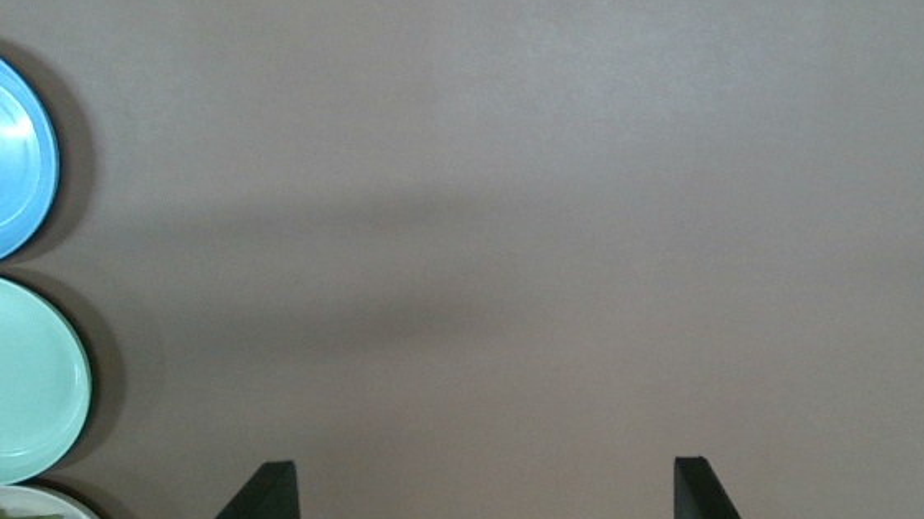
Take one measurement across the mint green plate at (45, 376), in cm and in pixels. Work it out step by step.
Physical size ≈ 15.0 cm
Edges: (45, 302), (45, 468)
Size in pixels = 468 − 302 = 166 px
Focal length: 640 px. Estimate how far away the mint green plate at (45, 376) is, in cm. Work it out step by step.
Distance from the camera = focal length × physical size / size in pixels = 640 × 15.0 / 166 = 57.8 cm
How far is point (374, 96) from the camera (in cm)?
53.9
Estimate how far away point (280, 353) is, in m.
0.574
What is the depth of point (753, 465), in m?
0.601
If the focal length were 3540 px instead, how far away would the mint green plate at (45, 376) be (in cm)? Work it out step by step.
Distance from the camera = focal length × physical size / size in pixels = 3540 × 15.0 / 166 = 319.9 cm
